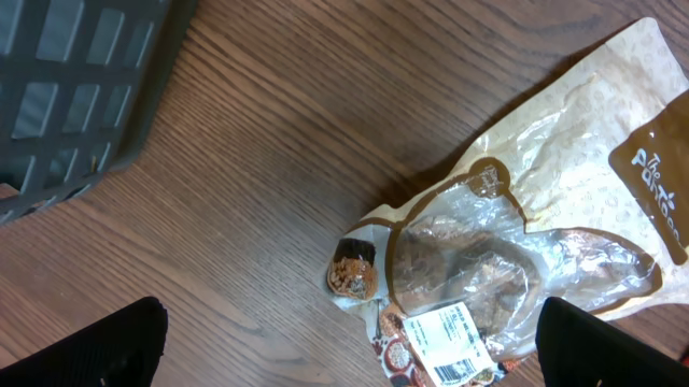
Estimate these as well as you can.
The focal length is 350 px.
Question: How far is the surface at (593, 350) to the white barcode sticker at (447, 343) (centimeters)? Format: JSON
Answer: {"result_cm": 14.9}

Question: What's the 3D distance the surface at (452, 145) to the surface at (411, 170) (centimeters)? Format: JSON
Answer: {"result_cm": 2.9}

Question: Please determine how far apart the surface at (107, 84) and the surface at (637, 18) are. Answer in centimeters. Format: JSON
Answer: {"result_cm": 27.7}

Question: Of the surface at (593, 350) and the surface at (411, 170), which lies nearer to the camera? Format: JSON
Answer: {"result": "surface at (593, 350)"}

